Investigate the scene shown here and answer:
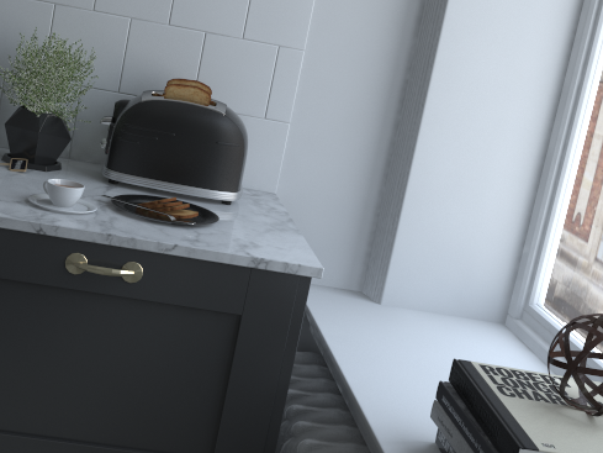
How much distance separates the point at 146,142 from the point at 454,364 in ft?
2.71

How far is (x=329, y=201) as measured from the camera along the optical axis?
254 cm

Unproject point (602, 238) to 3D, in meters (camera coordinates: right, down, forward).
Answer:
(0.61, 0.02, 2.26)

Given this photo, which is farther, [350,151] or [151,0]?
[350,151]

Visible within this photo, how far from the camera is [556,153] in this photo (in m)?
2.46

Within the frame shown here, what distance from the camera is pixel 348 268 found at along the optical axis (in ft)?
8.48

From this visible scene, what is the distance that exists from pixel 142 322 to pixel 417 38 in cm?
99

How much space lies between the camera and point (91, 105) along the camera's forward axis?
2.40m

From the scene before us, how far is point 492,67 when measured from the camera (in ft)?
7.98

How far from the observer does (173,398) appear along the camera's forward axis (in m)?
1.94

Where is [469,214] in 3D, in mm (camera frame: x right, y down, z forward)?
(379, -29, 2504)

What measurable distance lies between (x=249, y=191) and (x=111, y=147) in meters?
0.37

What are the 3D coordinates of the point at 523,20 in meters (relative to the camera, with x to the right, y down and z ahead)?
(0.49, -0.45, 2.42)

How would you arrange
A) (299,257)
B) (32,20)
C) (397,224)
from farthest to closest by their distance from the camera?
(397,224), (32,20), (299,257)

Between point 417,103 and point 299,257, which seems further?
point 417,103

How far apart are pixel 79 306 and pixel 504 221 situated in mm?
1072

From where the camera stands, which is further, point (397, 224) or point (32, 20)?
point (397, 224)

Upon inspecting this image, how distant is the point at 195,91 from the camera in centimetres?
225

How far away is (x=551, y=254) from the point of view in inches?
97.6

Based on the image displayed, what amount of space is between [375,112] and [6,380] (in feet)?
3.47

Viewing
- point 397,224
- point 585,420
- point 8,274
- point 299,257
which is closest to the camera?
point 585,420

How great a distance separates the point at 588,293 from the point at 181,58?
1.00 meters

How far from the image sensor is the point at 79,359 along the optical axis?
6.23ft
